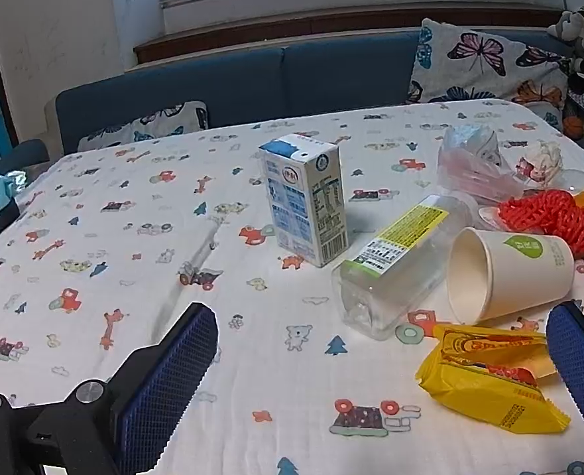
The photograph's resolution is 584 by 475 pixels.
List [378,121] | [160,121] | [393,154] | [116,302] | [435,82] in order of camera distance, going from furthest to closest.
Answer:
1. [160,121]
2. [435,82]
3. [378,121]
4. [393,154]
5. [116,302]

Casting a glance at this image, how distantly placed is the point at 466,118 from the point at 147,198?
540mm

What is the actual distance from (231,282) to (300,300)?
7.4cm

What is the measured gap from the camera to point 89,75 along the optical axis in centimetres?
159.1

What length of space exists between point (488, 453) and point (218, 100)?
1.48 meters

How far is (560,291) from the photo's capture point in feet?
0.84

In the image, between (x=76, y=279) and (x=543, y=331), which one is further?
(x=76, y=279)

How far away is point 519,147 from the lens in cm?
51.4

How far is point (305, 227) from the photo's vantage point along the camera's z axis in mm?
363

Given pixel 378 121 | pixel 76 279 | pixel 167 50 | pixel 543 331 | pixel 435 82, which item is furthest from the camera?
pixel 167 50

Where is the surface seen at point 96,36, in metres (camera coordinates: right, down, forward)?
(-0.911, -0.828, 1.501)

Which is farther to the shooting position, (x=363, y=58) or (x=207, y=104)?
(x=207, y=104)

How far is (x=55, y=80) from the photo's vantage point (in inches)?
62.99

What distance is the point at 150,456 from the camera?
3.09 inches

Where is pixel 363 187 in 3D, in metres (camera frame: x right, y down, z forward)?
(0.087, -0.061, 0.489)

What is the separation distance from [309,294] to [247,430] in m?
0.14

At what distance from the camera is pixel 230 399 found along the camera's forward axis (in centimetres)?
27.4

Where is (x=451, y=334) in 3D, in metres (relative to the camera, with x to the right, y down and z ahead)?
(0.102, 0.067, 0.251)

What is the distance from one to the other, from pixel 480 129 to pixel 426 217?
112mm

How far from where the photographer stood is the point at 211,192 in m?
0.55

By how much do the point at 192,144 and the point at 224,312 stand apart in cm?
45.5

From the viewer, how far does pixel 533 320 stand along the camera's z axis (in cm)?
27.0

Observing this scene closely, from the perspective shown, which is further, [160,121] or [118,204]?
[160,121]
